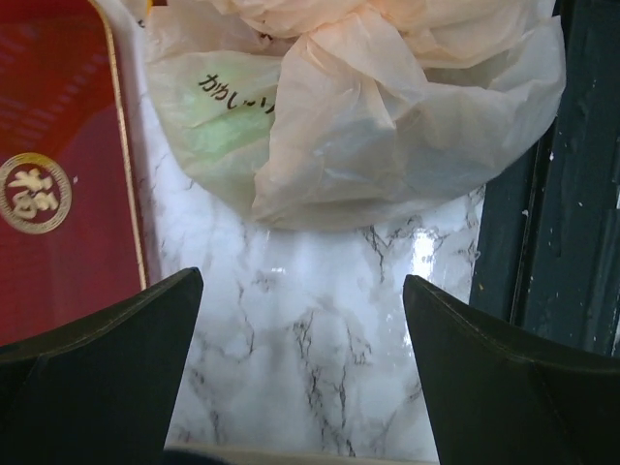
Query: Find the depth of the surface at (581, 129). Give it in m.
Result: 0.241
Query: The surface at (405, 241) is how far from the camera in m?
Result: 0.256
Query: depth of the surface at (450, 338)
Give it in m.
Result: 0.100
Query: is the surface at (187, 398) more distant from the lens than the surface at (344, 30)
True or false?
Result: True
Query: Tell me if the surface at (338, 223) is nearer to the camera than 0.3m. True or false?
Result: True
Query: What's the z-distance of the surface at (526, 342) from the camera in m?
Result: 0.082
